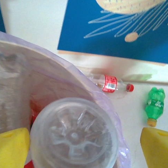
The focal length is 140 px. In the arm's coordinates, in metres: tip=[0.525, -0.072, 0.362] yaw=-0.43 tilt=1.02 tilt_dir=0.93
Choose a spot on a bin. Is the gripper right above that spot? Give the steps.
Bin: at (88, 86)
Going straight down, the gripper lands at: (46, 157)
Gap right in the picture ≈ 0.017 m
Gap up in the picture ≈ 0.062 m
Picture right, in the arm's axes = (cos(yaw), sin(yaw)) = (cos(-0.43), sin(-0.43)) = (0.909, -0.417)
Picture up, in the arm's axes = (-sin(yaw), cos(yaw)) = (0.417, 0.909)
Move = gap right × picture right + gap up × picture up = 0.017 × (0.909, -0.417) + 0.062 × (0.417, 0.909) = (0.041, 0.049) m
New position = tip + move = (0.525, -0.072) + (0.041, 0.049) = (0.566, -0.023) m
Distance to move = √(0.041² + 0.049²) = 0.064 m
Lined up (within 0.02 m)? 0.064 ≥ 0.02, so no
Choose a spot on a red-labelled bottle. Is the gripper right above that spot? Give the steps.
Red-labelled bottle: at (112, 84)
Going straight down, the gripper lands at: (46, 157)
Gap right in the picture ≈ 0.194 m
Gap up in the picture ≈ 0.227 m
Picture right, in the arm's axes = (cos(yaw), sin(yaw)) = (cos(-0.43), sin(-0.43)) = (0.909, -0.417)
Picture up, in the arm's axes = (-sin(yaw), cos(yaw)) = (0.417, 0.909)
Move = gap right × picture right + gap up × picture up = 0.194 × (0.909, -0.417) + 0.227 × (0.417, 0.909) = (0.271, 0.125) m
New position = tip + move = (0.525, -0.072) + (0.271, 0.125) = (0.796, 0.053) m
Distance to move = √(0.271² + 0.125²) = 0.298 m
Lined up (within 0.02 m)? 0.298 ≥ 0.02, so no
